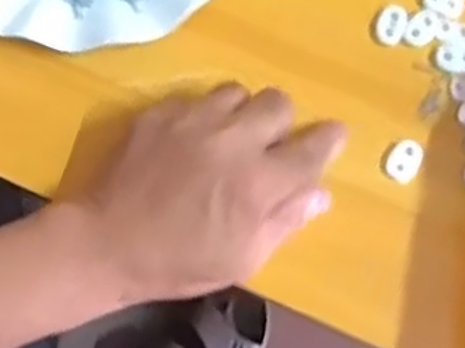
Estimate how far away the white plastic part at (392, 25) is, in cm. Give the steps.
Edge pixels: (397, 4), (382, 45)
True span ~ 2.4 cm
Apparent span = sqrt((397 - 382)**2 + (45 - 4)**2) = 44 px
Focal length ~ 900 px
Distance = focal length * true span / apparent span = 900 * 2.4 / 44 = 49.1 cm
